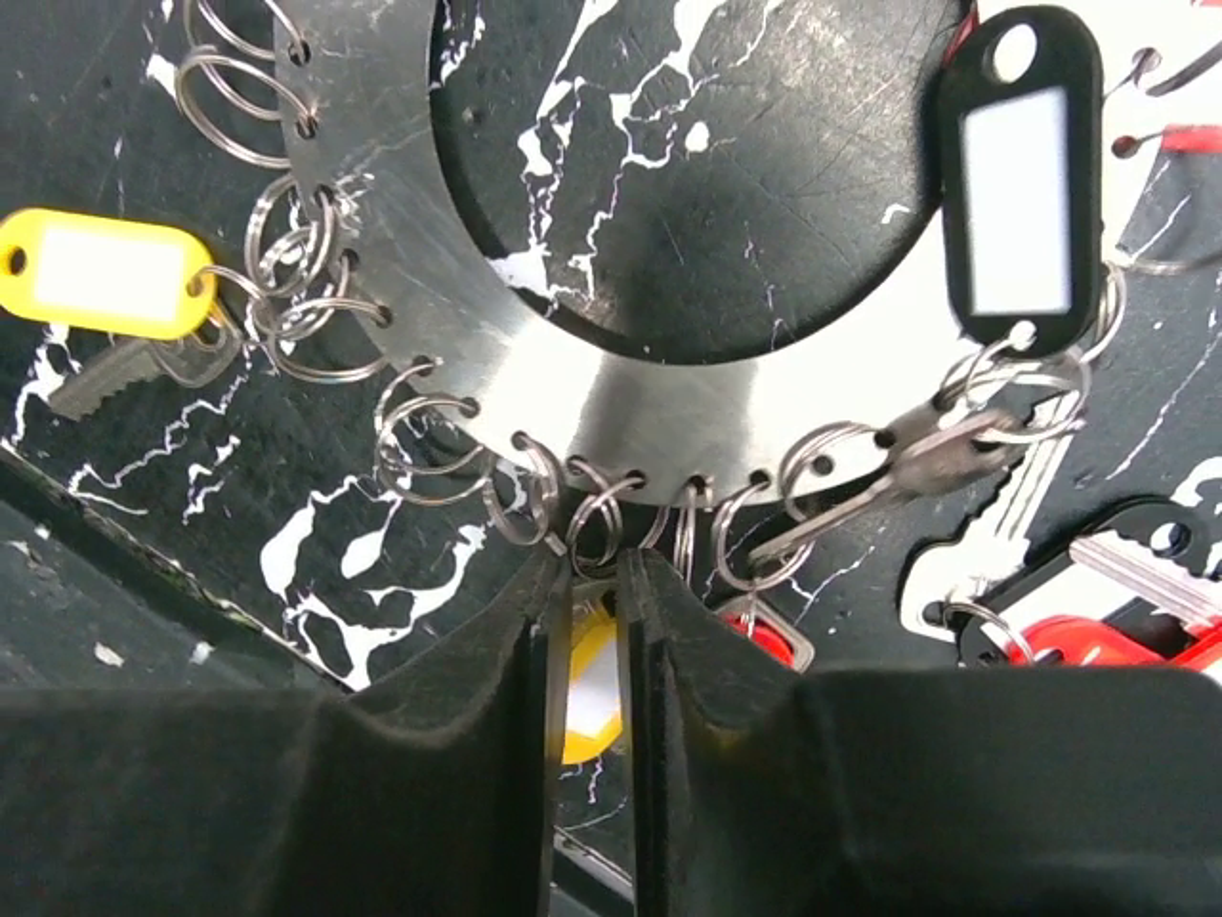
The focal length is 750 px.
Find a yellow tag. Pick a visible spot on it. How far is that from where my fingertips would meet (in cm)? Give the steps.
Where the fingertips would meet: at (571, 550), depth ≈ 14.9 cm
Yellow tag: at (83, 272), depth ≈ 14.8 cm
Ahead = object depth - fingertip depth = 14.8 - 14.9 = -0.1 cm
Right of the fingertips ≈ -9.7 cm
Down from the fingertips ≈ -5.5 cm
Straight-line distance = √(ahead² + right² + down²) = √((-0.1)² + (-9.7)² + (-5.5)²) = 11.2 cm
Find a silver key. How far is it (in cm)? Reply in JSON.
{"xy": [951, 572], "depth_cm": 14.5}
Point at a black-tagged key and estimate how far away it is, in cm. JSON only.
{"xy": [1020, 132], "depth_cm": 10.7}
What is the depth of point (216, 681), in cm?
19.2
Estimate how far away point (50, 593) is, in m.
0.192
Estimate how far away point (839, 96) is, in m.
0.120
